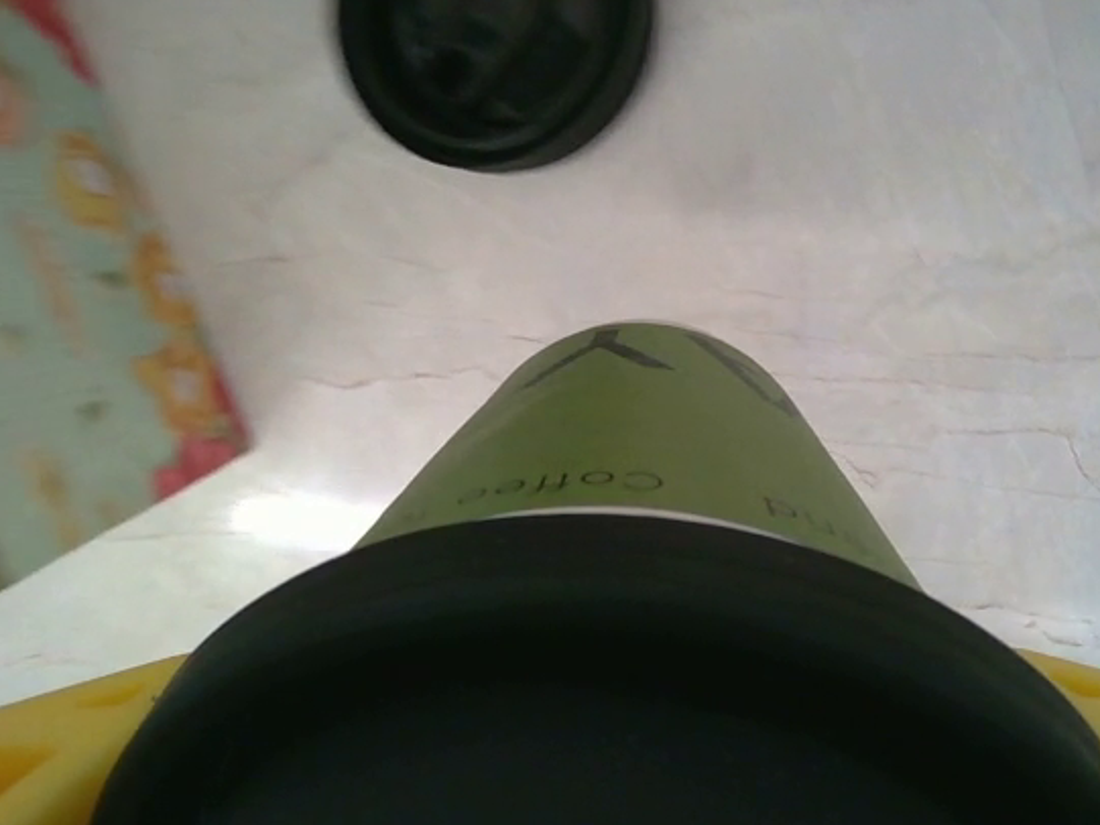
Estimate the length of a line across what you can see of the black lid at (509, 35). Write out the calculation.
Actual size: about 8.8 cm
Edge pixels: (340, 35), (649, 35)
Size in pixels = 649 - 340 = 309 px
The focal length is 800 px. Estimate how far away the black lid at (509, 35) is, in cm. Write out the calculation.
Depth = focal length * actual size / size in pixels = 800 * 8.8 / 309 = 22.8 cm
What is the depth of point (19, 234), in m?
0.237
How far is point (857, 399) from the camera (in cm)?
27.1
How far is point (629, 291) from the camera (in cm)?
27.4
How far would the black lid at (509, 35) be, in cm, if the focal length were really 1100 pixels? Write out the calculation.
Depth = focal length * actual size / size in pixels = 1100 * 8.8 / 309 = 31.3 cm
